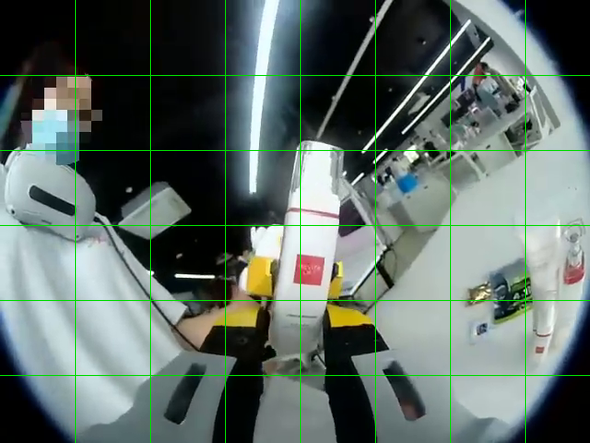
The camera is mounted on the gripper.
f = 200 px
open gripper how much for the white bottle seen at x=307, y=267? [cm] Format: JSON {"result_cm": 2.8}
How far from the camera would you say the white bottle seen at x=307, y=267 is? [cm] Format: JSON {"result_cm": 10.0}
